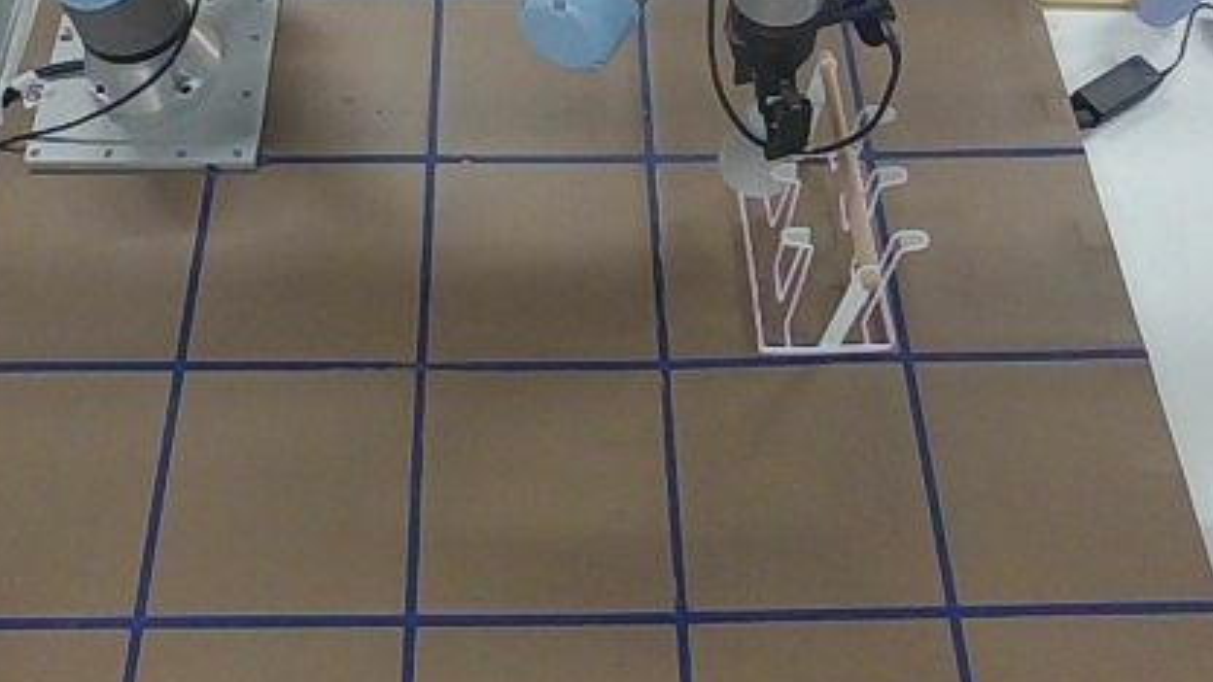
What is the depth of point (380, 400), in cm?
104.2
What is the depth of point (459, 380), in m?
1.055
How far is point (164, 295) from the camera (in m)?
1.099
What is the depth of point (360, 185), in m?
1.164
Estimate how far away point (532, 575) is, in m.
0.963
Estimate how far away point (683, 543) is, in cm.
97.4
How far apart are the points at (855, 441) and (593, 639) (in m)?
0.309
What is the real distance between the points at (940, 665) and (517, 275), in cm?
52.3
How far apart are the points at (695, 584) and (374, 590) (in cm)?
28.5
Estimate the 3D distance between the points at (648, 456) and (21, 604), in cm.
57.7
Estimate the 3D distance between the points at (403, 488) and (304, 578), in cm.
11.7
